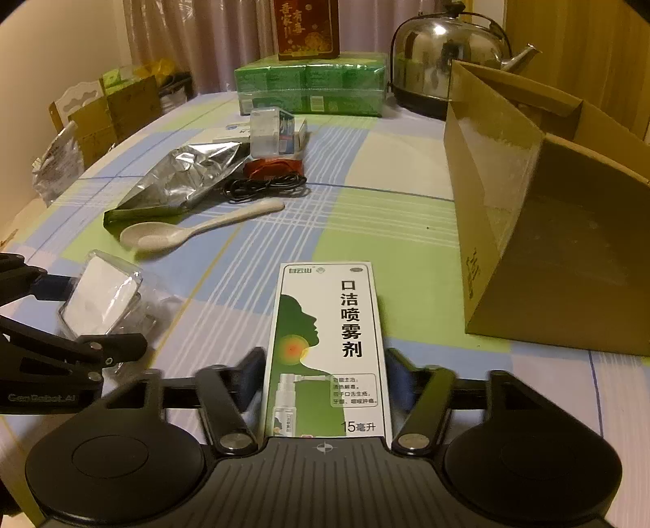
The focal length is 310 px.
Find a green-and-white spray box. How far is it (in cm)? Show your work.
Pixel: (328, 349)
Edge pixels: (269, 348), (383, 352)
Apparent span = √((383 − 269)² + (352 − 348)²) = 114 px
Physical span ≈ 4.9 cm
Distance = focal length × physical span / apparent span = 310 × 4.9 / 114 = 13.3 cm
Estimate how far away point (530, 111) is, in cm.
29.7
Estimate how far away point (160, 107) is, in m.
1.14
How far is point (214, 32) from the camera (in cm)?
110.2
